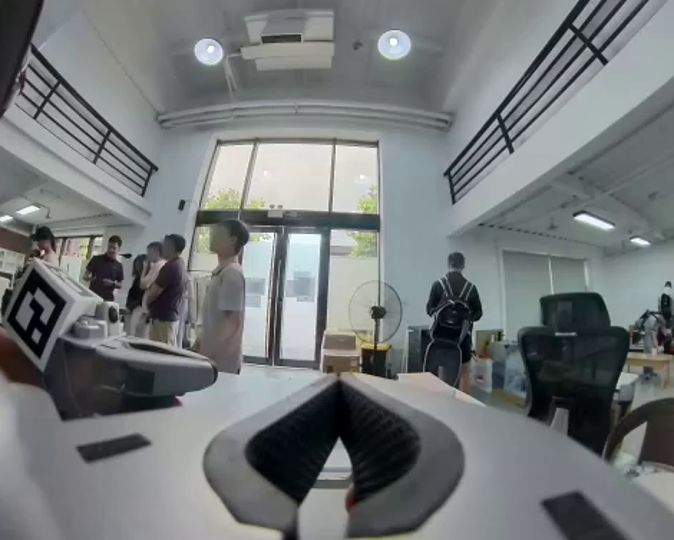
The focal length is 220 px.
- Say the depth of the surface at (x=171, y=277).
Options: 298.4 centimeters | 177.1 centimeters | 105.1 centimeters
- 177.1 centimeters
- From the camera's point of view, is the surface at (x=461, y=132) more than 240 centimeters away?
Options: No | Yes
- Yes
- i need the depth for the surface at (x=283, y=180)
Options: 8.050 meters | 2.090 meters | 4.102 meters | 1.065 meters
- 4.102 meters
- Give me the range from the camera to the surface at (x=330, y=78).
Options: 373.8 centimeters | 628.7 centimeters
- 373.8 centimeters
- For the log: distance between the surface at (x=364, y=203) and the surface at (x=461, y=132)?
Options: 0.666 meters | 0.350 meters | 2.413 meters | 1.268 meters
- 2.413 meters
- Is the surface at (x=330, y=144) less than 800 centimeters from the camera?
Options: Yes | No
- Yes
